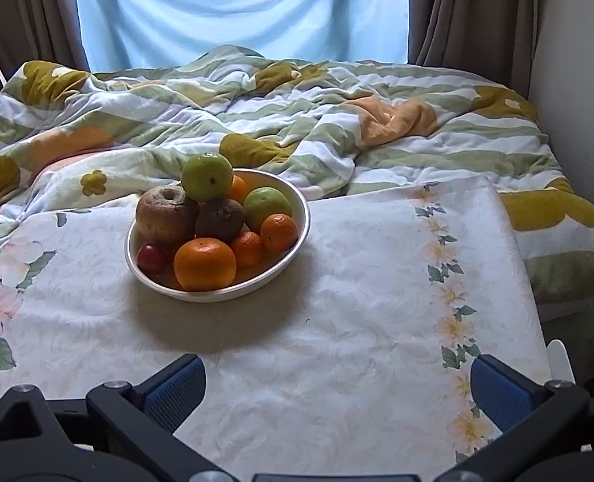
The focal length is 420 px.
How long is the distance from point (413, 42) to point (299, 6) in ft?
1.427

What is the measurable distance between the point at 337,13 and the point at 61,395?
150.5 cm

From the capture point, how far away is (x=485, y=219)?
0.443 metres

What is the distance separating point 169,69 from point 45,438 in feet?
4.944

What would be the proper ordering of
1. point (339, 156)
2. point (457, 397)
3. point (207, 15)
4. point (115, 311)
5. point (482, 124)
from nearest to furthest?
point (457, 397)
point (115, 311)
point (339, 156)
point (482, 124)
point (207, 15)

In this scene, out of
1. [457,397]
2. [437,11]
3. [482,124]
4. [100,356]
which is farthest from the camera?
[437,11]

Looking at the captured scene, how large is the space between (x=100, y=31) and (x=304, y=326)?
165.4 centimetres

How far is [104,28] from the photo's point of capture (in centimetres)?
146.3

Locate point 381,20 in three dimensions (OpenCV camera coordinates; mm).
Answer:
(298, -829, 1423)

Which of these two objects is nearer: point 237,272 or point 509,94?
point 237,272

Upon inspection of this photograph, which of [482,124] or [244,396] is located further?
[482,124]

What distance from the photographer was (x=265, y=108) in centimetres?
109.6

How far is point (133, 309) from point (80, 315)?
6.3 cm

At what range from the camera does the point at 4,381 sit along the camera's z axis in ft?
1.110

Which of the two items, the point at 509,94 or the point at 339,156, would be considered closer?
the point at 339,156

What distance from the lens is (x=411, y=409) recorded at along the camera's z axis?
0.303 metres

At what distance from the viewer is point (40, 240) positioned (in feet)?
1.614

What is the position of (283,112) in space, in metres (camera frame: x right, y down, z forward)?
(-0.037, -0.329, 1.062)

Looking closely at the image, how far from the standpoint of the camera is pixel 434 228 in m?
0.449

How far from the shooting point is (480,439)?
27.6cm

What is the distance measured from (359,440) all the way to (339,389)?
0.150ft

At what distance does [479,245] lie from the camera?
1.377 ft

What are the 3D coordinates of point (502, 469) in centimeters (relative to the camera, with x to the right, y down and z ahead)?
(3.2, 3.7, 5.5)
